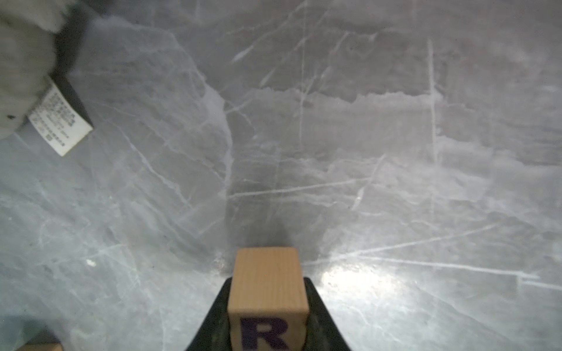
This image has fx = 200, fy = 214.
Operator: does the point at 462,68 sit further than 20 centimeters away from the lens
Yes or no?
Robot: no
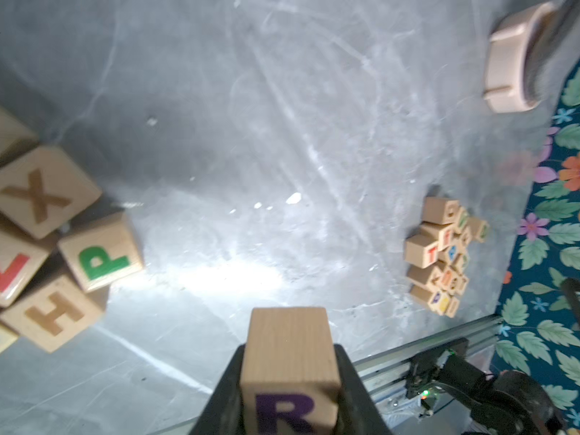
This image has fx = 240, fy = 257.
Operator: does the point at 377,244 sit further than 20 centimeters away from the lens
Yes or no?
Robot: yes
